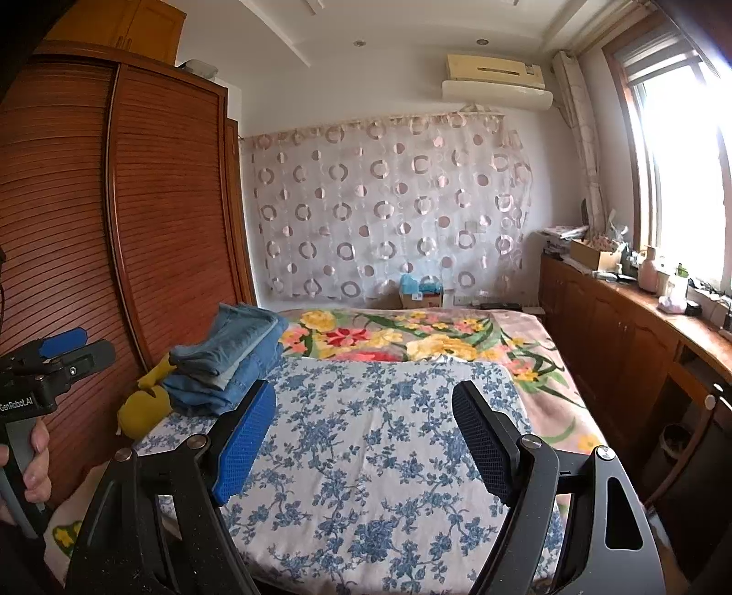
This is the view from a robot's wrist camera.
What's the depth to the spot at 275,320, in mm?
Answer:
667
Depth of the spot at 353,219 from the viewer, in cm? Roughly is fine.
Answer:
214
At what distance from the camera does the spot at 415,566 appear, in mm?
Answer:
244
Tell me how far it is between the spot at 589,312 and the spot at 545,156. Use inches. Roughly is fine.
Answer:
48
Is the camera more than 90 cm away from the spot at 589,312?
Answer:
yes
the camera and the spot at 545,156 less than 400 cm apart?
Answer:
yes
